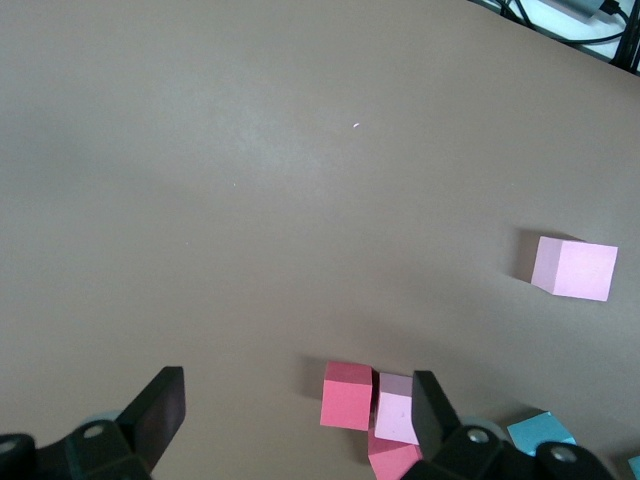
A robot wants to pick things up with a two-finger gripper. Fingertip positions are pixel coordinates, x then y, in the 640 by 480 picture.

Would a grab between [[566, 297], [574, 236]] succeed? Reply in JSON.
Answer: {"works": true}

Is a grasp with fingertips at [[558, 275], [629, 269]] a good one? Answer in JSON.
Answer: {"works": false, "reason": "finger_hits_object"}

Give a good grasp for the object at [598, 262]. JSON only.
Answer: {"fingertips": [[570, 235], [570, 298]]}

